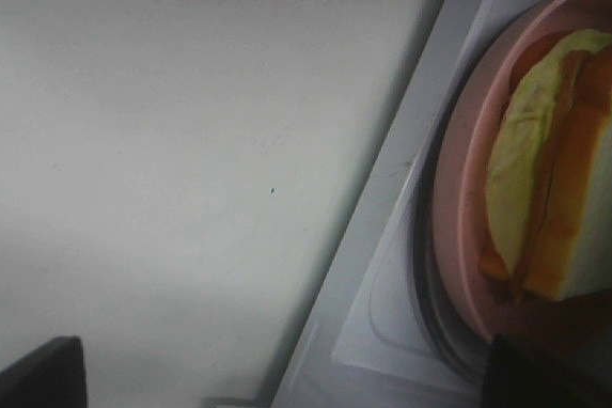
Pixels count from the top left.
Prompt: Fill the blank with left or right so the sentence is incorrect for the camera view: 'The gripper is not to the ___ of the sandwich.'
Response: left

Prompt: Which side of the gripper, left or right, faces toward the sandwich in the camera image?
Response: right

Prompt: To make the centring error on the pink plate seen at [558, 326] worse, should the camera be rotated right or left?
Response: left

